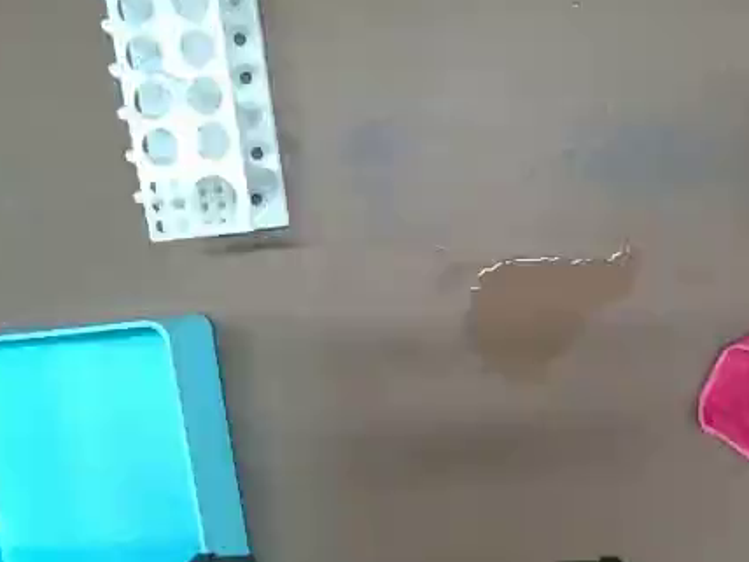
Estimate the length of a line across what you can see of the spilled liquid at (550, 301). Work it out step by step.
Physical size ≈ 7.9 cm
Opposite edges: (546, 258), (557, 355)
Size in pixels = √((557 − 546)² + (355 − 258)²) = 98 px
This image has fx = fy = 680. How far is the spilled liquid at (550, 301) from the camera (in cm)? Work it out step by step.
Distance from the camera = focal length × physical size / size in pixels = 680 × 7.9 / 98 = 54.8 cm
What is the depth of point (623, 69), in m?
0.507
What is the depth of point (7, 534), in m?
0.593
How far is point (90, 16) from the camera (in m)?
0.505
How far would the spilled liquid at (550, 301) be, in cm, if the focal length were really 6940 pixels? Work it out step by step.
Distance from the camera = focal length × physical size / size in pixels = 6940 × 7.9 / 98 = 559.4 cm
